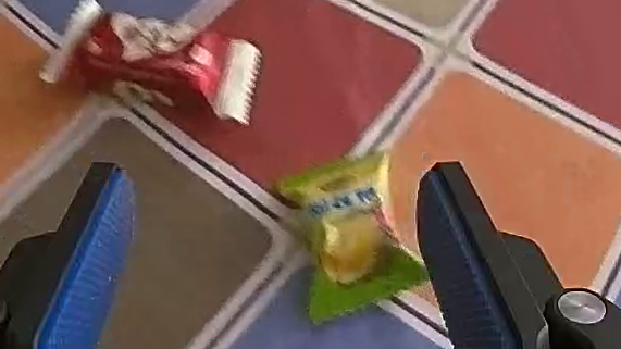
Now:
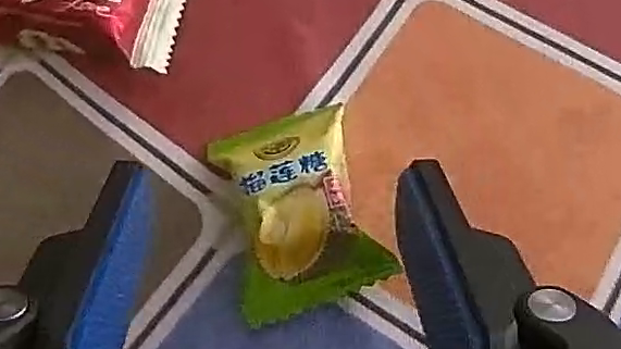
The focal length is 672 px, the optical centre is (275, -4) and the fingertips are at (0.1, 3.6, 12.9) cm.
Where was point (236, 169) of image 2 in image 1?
[304, 199]
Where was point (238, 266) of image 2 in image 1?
[303, 276]
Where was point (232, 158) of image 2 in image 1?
[300, 190]
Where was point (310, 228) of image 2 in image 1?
[365, 244]
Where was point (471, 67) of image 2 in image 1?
[488, 125]
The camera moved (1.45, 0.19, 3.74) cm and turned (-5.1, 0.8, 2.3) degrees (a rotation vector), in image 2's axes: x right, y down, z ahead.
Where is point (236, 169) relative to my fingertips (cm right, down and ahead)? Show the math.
In image 1: (304, 199)
Lens distortion: small
Without the rotation = (304, 199) rotated by (5.1, -0.8, -2.3) degrees = (301, 134)
Disparity in x = 301 − 236 = 65 px
Pixels from centre = 301 − 275 = 26 px
Depth = (focal length × move right − pixels from centre × move ahead) / disparity = (672 × 1.45 − 26 × 3.74) / 65 = (974.4 − 97.24) / 65 = 877.16 / 65 = 13.5 cm
Right of the camera = (x − centre x) × depth / focal length = (236 − 275) × 13.5 / 672 = -0.8 cm
Down from the camera = (y − centre y) × depth / focal length = (169 − (-4)) × 13.5 / 672 = 3.5 cm
Offset = (right, down, depth) − fingertips = (-0.8, 3.5, 13.5) − (0.1, 3.6, 12.9) = (-0.9, -0.1, 0.6) cm
If I closed now, would that point be between the fingertips? maybe
